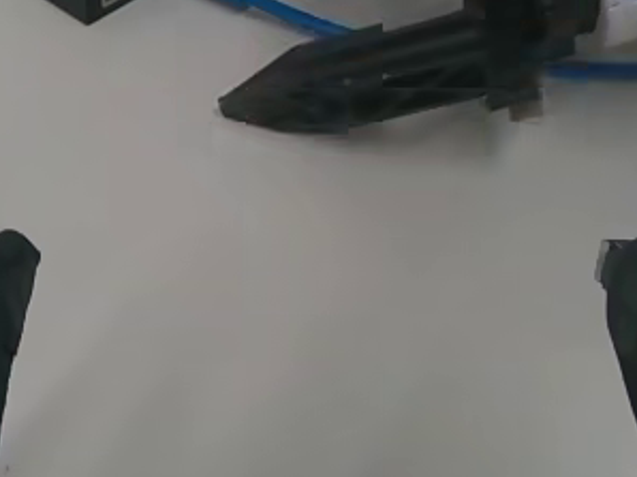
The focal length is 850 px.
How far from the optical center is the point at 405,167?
0.237 metres

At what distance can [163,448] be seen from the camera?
0.176m

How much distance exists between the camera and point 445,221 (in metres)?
0.226

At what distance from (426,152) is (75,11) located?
0.392ft

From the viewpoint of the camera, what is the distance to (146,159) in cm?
22.7

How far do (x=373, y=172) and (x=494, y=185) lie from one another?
3.4cm

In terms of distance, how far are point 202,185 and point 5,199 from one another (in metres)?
0.051

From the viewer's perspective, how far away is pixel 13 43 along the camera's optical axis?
0.253 m

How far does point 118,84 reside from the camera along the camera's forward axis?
24.6 centimetres

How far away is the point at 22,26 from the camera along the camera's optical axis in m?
0.259

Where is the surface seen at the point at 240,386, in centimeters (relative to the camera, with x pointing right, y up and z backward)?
(-1.7, -3.3, -18.8)

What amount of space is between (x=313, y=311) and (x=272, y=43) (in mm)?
102

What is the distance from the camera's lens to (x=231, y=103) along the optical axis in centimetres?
23.8

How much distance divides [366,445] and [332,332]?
28mm

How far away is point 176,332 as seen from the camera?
19.4cm

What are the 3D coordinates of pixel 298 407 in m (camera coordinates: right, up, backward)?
(-0.005, -0.037, -0.187)

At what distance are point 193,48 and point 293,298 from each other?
9.9cm

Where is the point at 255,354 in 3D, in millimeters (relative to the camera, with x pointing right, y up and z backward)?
(-15, -26, -194)
